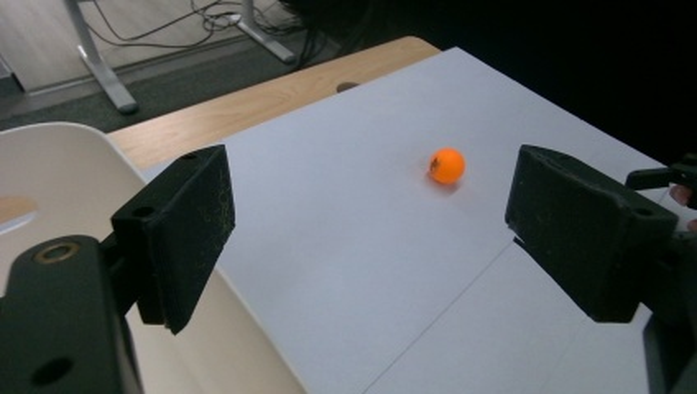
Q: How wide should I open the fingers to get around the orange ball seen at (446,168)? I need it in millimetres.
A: Roughly 40 millimetres.
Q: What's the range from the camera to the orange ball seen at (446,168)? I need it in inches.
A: Roughly 15.5 inches.
